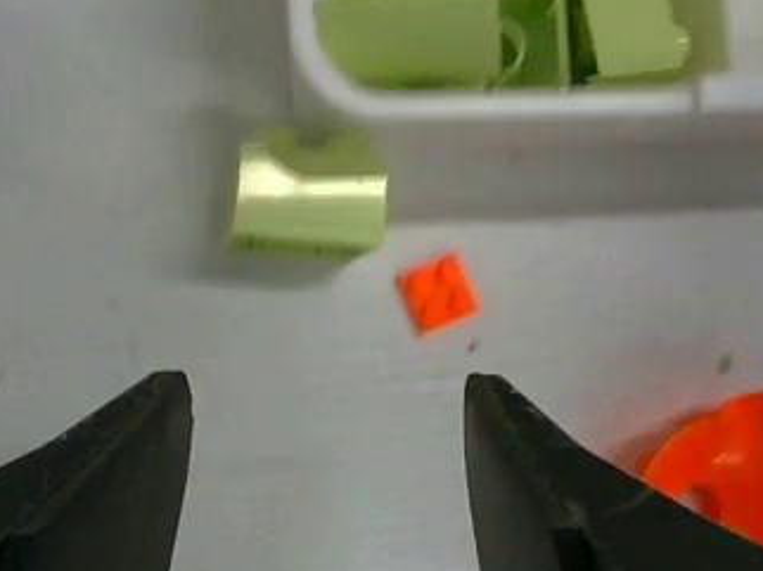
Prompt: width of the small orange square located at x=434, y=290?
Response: approx. 1.6 cm

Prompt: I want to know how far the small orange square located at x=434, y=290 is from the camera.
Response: approx. 22.7 cm

